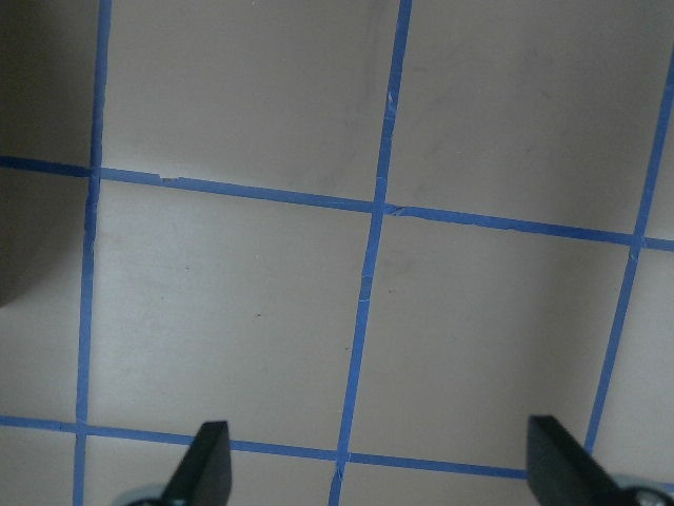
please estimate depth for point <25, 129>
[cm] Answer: Point <25, 129> sits about 42.2 cm away.
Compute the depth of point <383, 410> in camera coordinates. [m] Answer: Approximately 0.477 m.
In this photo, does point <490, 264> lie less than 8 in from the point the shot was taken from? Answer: nope
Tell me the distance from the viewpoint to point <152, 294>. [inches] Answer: It's about 17.8 in away.
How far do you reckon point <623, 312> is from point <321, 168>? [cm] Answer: Close to 31.8 cm.
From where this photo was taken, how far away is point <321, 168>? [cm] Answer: That's 43.6 cm.
